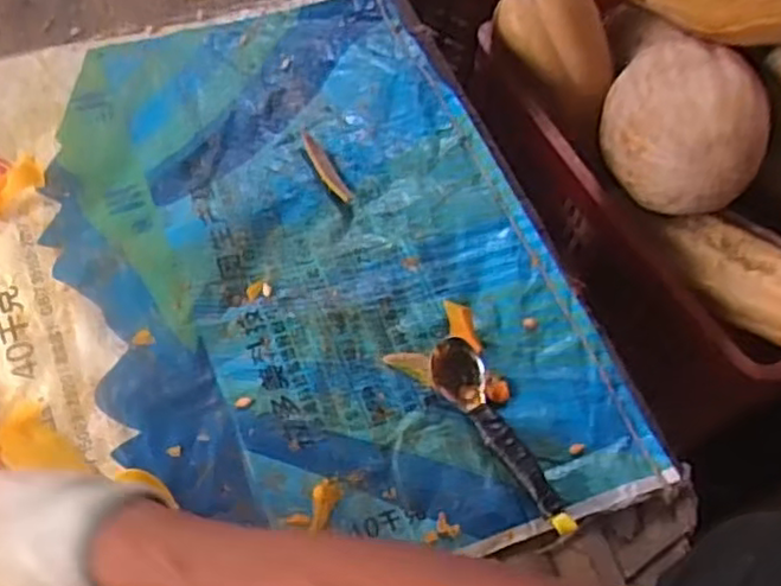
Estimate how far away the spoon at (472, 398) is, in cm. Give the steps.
Edges: (434, 347), (577, 527)
Actual size across the view ≈ 17.0 cm
Size in the image = sqrt((577 - 434)^2 + (527 - 347)^2) = 230 px
Focal length ≈ 770 px
Distance = focal length * actual size / size in the image = 770 * 17.0 / 230 = 56.9 cm
